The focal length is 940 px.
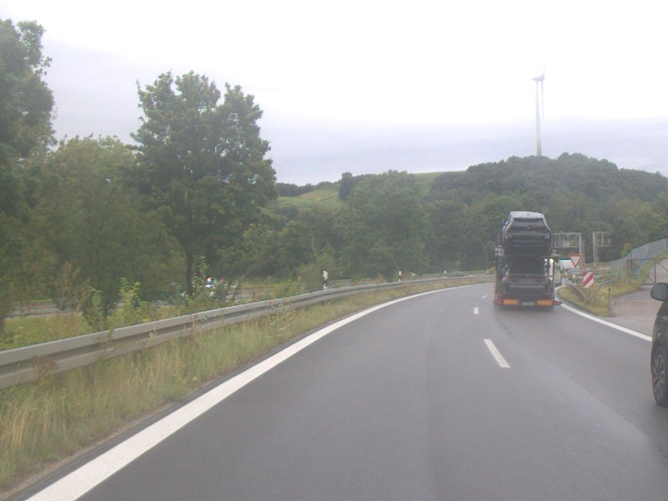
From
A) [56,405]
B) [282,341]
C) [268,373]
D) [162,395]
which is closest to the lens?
[56,405]

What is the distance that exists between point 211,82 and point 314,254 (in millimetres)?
9342

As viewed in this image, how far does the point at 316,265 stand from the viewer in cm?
3313

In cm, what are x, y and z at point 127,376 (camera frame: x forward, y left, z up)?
(1068, 230, -135)

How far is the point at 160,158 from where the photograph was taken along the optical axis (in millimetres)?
37293

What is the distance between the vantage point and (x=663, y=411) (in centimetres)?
1030

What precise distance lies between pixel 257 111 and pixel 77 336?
2785 cm

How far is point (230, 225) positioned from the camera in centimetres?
3592

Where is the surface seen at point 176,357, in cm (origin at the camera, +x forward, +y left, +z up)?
(1265, 208, -135)

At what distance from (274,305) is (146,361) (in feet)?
30.7

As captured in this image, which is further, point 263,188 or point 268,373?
point 263,188

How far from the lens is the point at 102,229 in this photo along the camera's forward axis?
6644 cm

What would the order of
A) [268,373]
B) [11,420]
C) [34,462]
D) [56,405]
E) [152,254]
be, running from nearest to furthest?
[34,462], [11,420], [56,405], [268,373], [152,254]

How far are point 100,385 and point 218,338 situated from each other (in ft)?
16.0

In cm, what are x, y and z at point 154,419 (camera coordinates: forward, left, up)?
(940, 175, -158)

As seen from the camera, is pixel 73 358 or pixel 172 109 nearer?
pixel 73 358

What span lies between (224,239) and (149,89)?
6.80m

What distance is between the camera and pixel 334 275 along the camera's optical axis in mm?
32538

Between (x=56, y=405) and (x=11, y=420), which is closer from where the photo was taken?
(x=11, y=420)

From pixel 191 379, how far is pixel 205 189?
24.9 m

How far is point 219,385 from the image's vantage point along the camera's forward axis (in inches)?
485

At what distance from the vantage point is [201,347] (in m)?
12.7

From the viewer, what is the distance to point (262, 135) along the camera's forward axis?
37.6m
